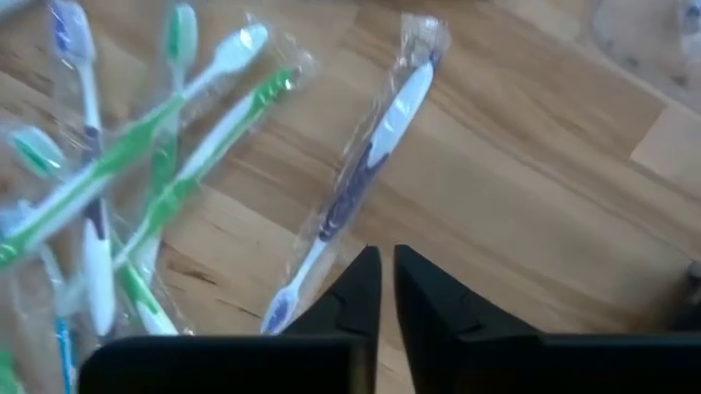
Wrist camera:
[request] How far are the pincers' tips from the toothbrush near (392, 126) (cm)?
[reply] 9.8
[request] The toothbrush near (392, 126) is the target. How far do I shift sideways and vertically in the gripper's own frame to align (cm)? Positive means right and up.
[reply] (0.8, 2.4)
